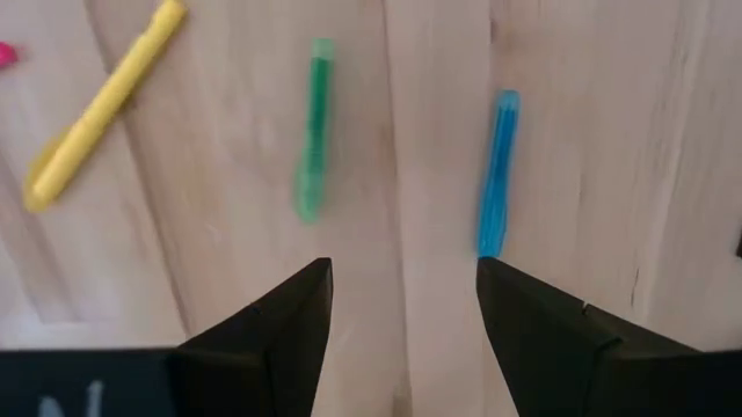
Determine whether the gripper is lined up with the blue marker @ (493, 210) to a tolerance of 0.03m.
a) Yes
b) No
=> b
